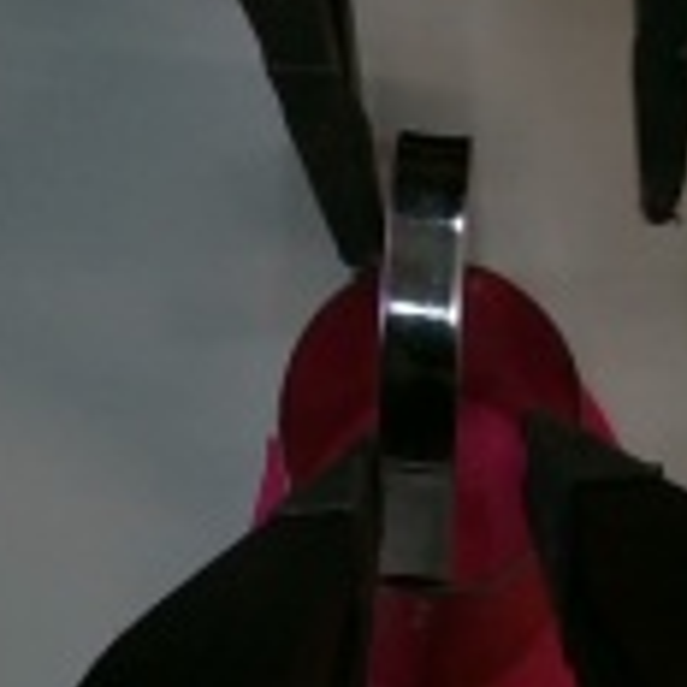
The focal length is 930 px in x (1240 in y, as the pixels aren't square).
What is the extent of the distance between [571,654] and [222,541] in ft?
0.311

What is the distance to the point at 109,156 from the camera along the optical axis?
0.257 meters

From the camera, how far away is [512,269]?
0.227 m

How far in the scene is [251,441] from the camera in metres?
0.211

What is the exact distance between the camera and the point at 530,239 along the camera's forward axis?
0.760ft

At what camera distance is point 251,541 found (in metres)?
0.108

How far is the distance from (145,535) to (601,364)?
4.18 inches

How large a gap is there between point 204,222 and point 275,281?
2.5cm

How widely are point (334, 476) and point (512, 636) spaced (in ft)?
0.179

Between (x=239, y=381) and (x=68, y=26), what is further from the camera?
(x=68, y=26)

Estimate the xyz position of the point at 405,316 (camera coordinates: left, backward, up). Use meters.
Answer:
(-0.009, -0.126, 0.003)

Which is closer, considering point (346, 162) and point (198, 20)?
point (346, 162)

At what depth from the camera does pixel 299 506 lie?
11.7 centimetres

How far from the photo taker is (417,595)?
144 millimetres

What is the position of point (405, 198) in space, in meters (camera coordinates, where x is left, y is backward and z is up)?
(-0.009, -0.129, 0.015)

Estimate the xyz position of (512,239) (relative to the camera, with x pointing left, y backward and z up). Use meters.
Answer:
(-0.043, -0.232, 0.020)

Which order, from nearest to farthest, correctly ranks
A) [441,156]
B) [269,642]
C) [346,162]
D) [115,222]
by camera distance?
1. [269,642]
2. [441,156]
3. [346,162]
4. [115,222]

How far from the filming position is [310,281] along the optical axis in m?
0.232

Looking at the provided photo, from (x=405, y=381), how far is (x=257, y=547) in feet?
0.101

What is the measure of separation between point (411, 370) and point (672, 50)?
7.2cm

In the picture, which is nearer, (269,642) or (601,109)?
(269,642)

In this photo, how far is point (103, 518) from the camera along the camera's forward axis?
20.4 centimetres

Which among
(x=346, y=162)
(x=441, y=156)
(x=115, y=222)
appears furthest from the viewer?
(x=115, y=222)
